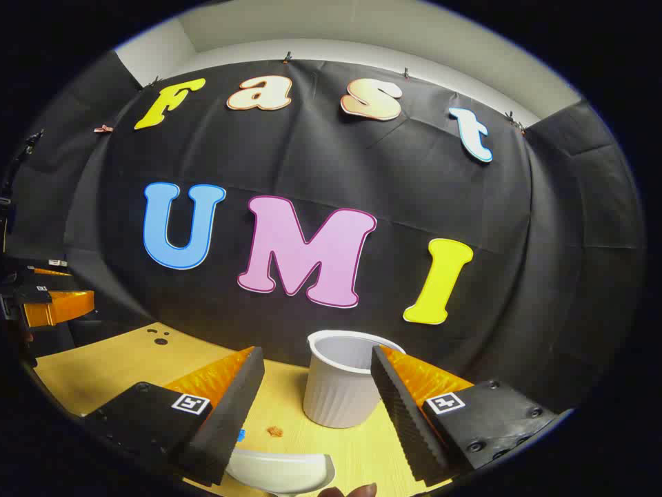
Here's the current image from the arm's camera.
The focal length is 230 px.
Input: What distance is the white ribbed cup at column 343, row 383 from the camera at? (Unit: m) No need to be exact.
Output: 0.33
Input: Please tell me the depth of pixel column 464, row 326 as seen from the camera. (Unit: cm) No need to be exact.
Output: 63
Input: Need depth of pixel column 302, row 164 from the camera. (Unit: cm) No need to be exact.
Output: 55
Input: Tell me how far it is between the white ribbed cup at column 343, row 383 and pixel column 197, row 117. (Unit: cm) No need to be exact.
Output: 93
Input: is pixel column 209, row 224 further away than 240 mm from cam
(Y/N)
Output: Y
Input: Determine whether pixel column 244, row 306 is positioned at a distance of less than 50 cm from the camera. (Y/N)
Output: N
